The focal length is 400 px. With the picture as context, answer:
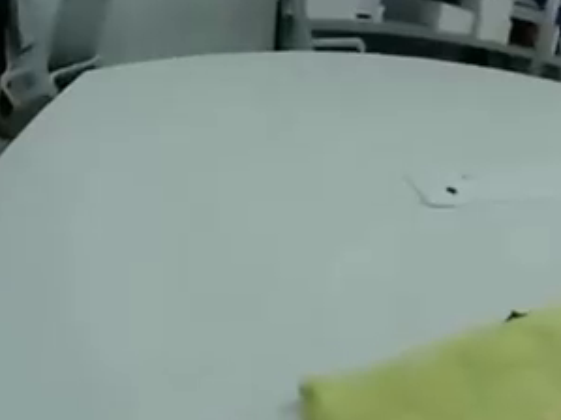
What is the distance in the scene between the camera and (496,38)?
195.4 cm

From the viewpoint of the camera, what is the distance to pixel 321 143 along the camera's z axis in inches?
15.34

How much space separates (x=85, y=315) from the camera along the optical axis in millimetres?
207

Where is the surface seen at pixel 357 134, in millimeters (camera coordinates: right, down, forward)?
(79, -82, 415)

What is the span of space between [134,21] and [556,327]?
2.437m

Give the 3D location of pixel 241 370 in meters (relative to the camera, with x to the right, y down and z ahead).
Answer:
(-0.021, 0.074, 0.178)

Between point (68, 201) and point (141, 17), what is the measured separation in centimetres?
216.3

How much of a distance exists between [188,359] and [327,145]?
0.261m

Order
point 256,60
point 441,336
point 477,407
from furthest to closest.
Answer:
point 256,60 > point 441,336 > point 477,407

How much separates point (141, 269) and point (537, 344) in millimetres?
237

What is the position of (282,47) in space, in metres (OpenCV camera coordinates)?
(-0.034, -0.989, 2.312)

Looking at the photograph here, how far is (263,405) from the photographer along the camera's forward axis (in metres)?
0.161

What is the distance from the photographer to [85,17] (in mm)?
1513

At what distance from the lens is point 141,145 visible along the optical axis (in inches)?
15.51

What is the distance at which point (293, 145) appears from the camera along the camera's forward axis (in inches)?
15.20

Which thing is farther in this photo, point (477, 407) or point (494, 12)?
point (494, 12)

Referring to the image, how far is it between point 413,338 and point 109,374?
0.519 feet

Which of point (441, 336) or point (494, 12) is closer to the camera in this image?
point (441, 336)

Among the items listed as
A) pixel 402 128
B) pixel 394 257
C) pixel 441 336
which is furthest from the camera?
pixel 402 128

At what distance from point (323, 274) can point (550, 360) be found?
139 mm

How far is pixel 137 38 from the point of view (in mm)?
2097

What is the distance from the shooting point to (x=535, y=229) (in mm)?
272

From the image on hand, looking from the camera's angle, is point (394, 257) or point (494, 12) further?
point (494, 12)
